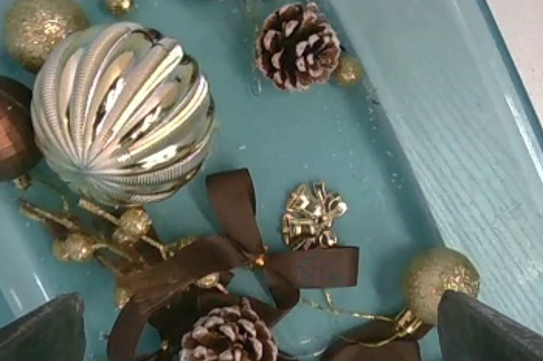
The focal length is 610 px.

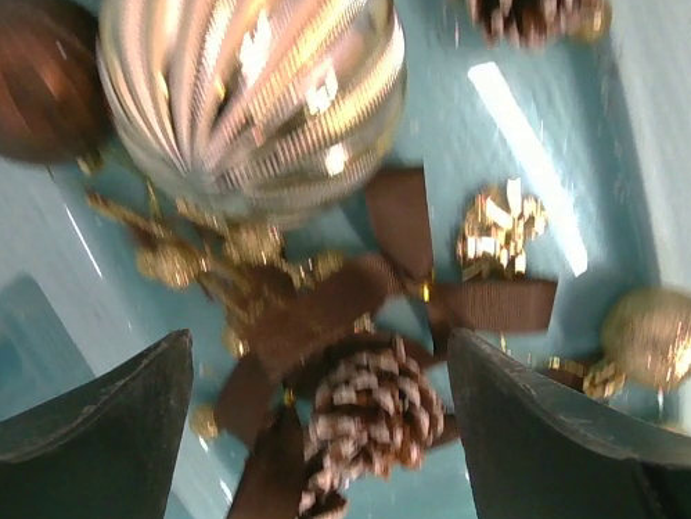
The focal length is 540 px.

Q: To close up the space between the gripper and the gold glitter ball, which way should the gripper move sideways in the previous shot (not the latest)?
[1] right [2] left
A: 2
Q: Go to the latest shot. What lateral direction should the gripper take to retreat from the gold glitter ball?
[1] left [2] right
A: 1
